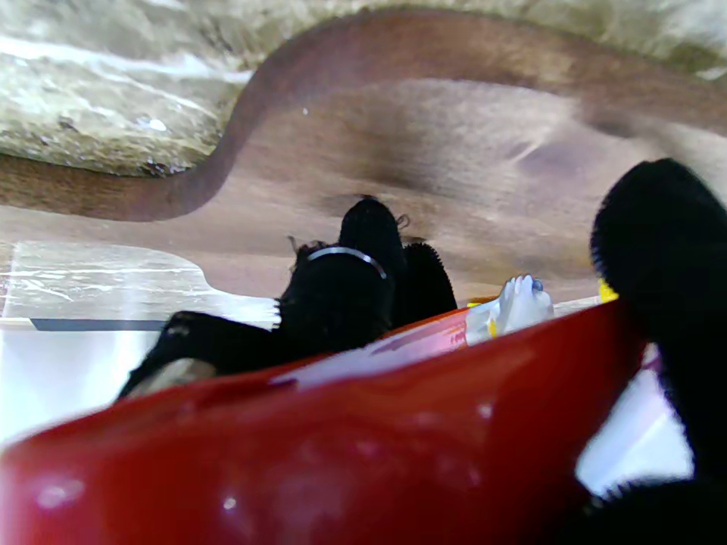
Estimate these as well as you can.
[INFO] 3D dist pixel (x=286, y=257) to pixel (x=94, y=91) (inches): 3
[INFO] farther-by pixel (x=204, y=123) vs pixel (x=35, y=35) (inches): 1
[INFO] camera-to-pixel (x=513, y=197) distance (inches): 5
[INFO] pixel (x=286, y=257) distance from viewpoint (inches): 7
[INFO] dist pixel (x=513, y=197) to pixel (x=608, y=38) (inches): 2
